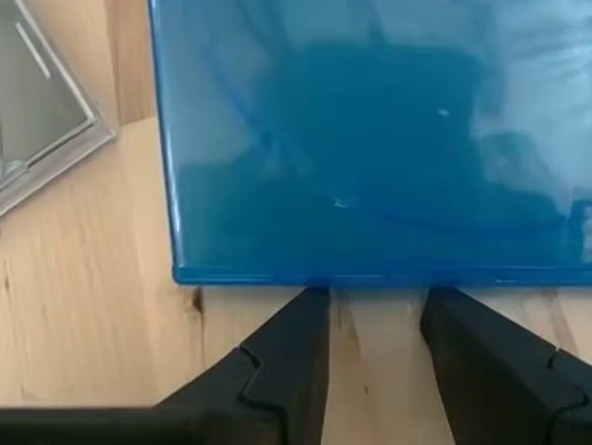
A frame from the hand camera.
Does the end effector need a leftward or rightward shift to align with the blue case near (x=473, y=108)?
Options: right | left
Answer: right
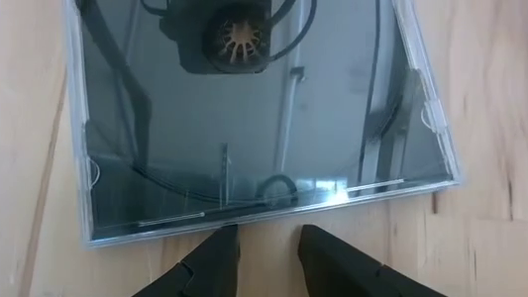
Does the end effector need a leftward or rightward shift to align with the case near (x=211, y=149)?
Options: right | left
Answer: left
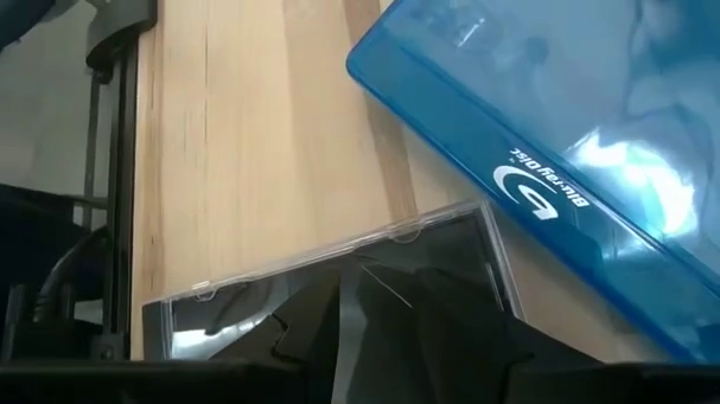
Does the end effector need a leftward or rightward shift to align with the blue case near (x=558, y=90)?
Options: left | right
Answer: right
